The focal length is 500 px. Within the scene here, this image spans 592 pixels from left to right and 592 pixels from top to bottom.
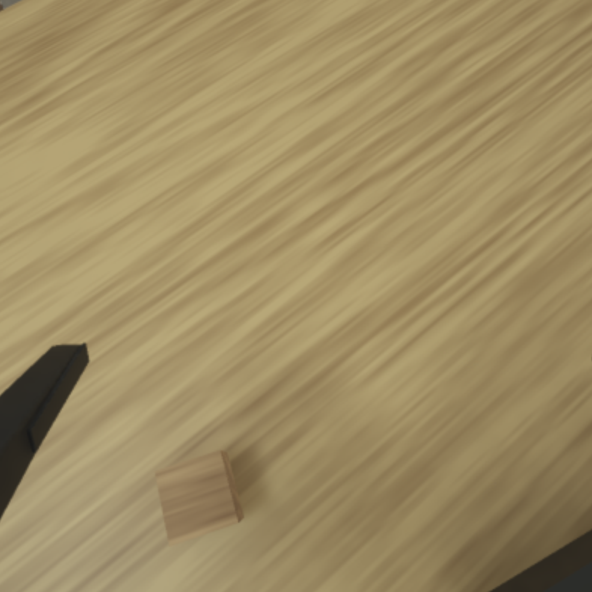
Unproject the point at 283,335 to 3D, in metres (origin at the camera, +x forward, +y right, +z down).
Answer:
(0.184, -0.005, 0.014)

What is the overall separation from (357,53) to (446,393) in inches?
6.15

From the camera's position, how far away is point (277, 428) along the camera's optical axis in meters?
0.174

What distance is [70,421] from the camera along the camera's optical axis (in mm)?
173

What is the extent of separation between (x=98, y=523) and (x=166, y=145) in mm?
145

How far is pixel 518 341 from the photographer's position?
0.185 metres

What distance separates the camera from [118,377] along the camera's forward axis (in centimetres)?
17.8

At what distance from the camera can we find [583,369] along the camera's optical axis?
183 mm

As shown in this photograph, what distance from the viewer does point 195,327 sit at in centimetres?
18.5

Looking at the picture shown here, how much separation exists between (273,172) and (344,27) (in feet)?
0.291

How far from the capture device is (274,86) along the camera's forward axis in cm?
22.2

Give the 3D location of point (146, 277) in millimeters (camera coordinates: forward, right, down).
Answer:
(191, -57, -7)

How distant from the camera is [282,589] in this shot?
0.159 metres

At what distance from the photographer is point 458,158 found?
0.690 ft

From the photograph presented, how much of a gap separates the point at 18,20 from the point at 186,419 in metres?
0.216

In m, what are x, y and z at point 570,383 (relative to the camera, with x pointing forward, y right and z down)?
(0.181, 0.093, 0.029)
